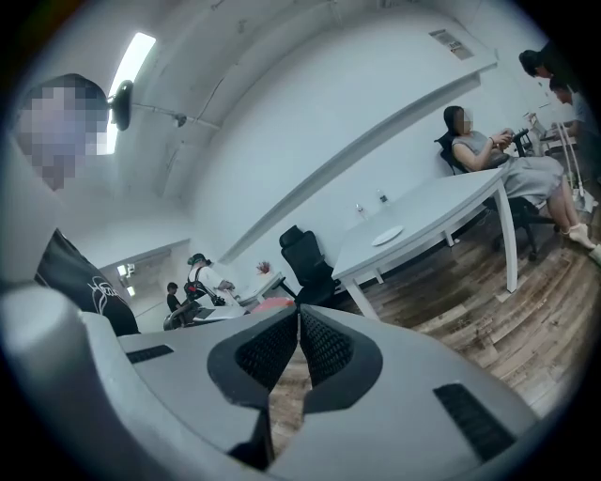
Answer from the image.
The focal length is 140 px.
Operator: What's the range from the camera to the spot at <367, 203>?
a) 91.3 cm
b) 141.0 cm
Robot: b)
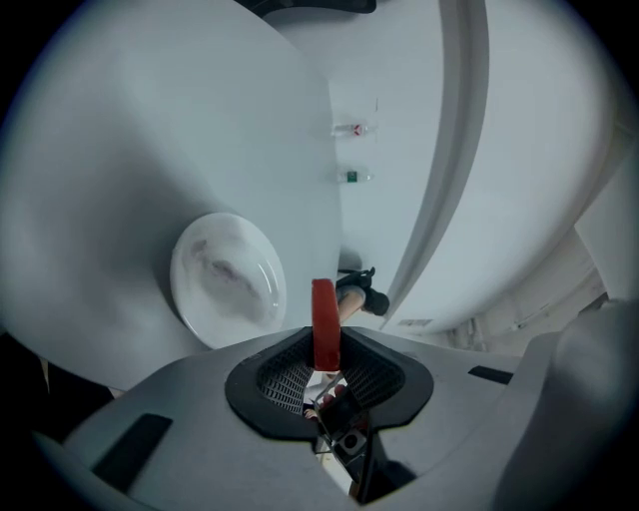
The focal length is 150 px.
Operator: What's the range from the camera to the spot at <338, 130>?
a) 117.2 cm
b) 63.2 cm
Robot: b)
